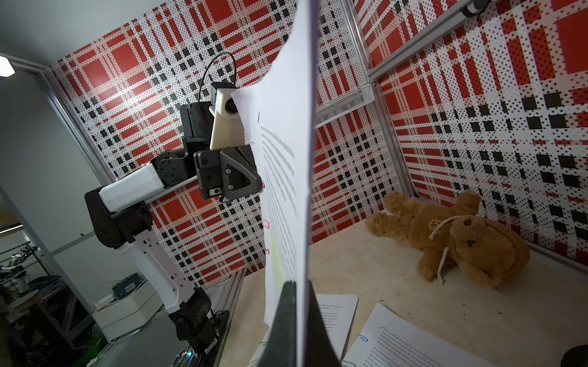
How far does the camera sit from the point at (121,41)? 69.5 cm
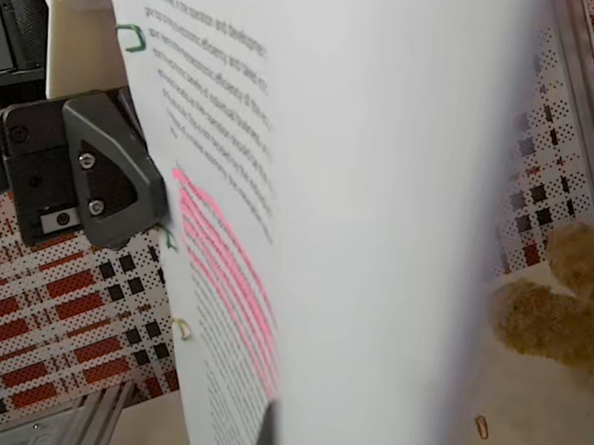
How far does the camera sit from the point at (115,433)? 77.3 cm
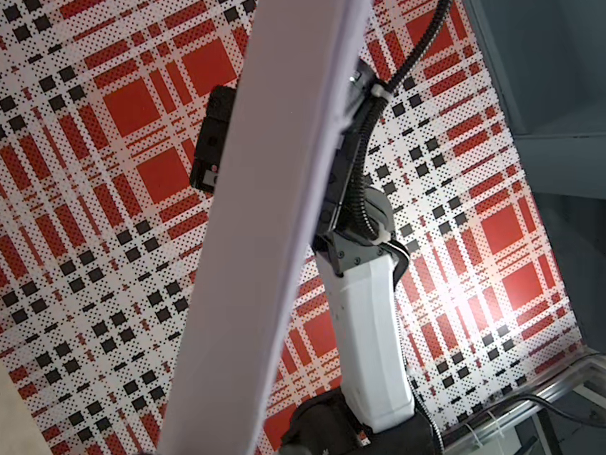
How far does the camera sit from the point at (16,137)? 68.4 cm
